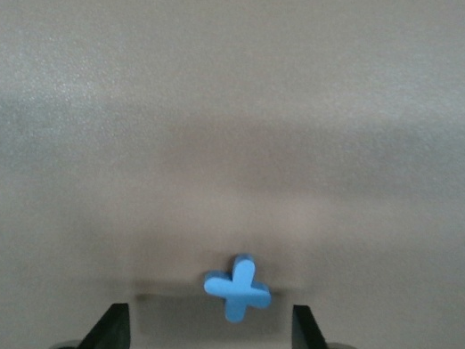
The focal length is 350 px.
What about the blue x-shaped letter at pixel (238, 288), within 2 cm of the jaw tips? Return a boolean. false
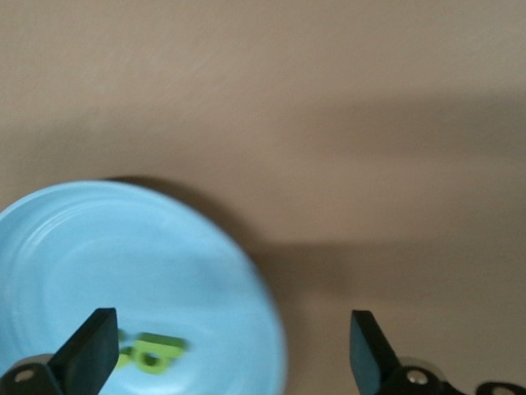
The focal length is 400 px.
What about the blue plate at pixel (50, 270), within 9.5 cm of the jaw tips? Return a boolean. false
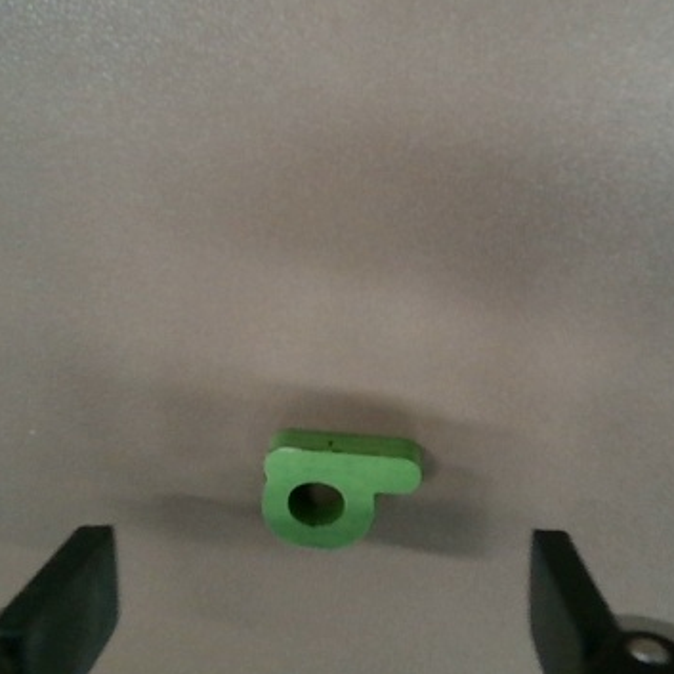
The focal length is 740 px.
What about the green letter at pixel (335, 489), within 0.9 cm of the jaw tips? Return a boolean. false
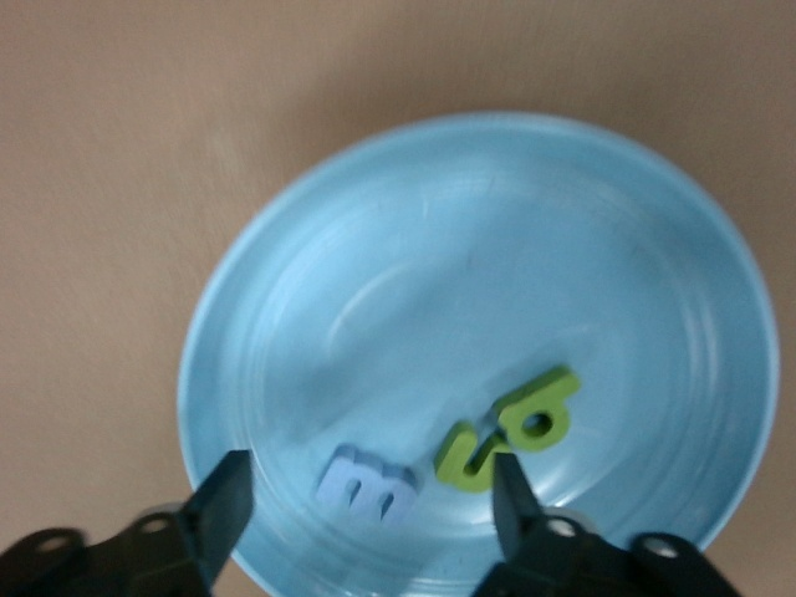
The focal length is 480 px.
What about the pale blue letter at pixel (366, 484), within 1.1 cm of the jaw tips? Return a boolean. false
